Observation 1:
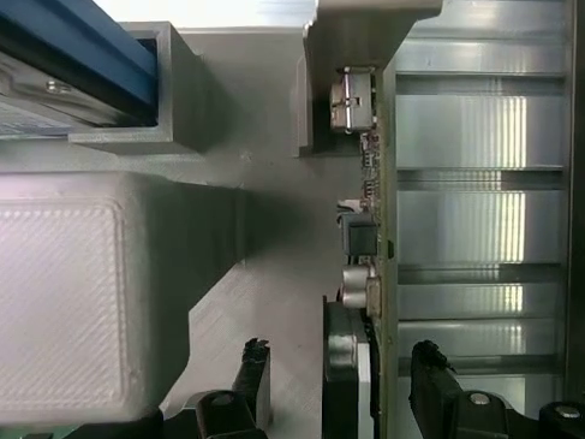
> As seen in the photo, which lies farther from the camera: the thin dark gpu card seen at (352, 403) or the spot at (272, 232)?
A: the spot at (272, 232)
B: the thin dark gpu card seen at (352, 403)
A: the spot at (272, 232)
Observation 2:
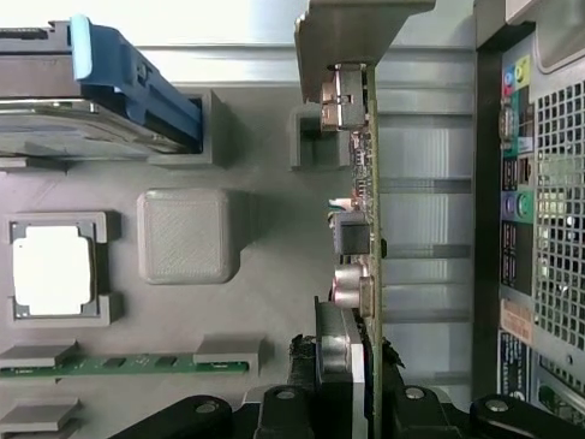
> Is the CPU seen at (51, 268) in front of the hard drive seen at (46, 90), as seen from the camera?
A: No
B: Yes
A: No
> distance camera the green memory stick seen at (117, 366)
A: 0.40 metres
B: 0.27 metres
B: 0.27 metres
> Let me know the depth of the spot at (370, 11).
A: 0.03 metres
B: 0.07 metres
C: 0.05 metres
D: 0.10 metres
D: 0.10 metres
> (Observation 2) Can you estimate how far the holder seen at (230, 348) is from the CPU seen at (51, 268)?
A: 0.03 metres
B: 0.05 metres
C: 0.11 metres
C: 0.11 metres
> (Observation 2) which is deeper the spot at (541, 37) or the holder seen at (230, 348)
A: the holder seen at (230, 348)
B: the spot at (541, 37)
A: the holder seen at (230, 348)
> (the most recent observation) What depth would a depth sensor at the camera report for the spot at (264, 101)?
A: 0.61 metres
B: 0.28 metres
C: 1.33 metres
B: 0.28 metres
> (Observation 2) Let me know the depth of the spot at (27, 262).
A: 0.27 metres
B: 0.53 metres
A: 0.27 metres
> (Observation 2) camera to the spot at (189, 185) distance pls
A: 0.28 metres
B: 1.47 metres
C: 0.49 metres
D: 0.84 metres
A: 0.28 metres
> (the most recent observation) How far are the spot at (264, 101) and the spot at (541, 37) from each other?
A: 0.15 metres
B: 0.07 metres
A: 0.15 metres
